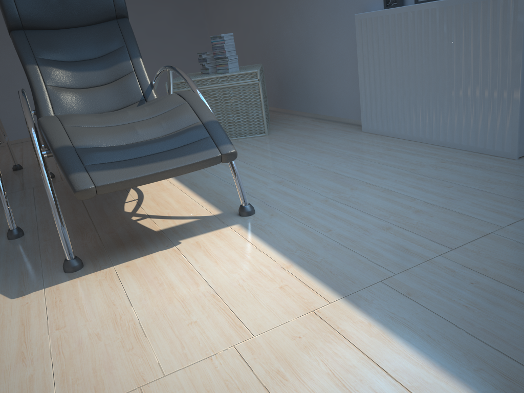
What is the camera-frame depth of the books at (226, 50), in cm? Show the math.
Edge pixels: (221, 34), (229, 72)
Physical size across the view ≈ 31.6 cm
Size in the image = √((229 - 221)² + (72 - 34)²) = 39 px
Focal length ≈ 450 px
Distance = focal length × physical size / size in the image = 450 × 31.6 / 39 = 364.6 cm
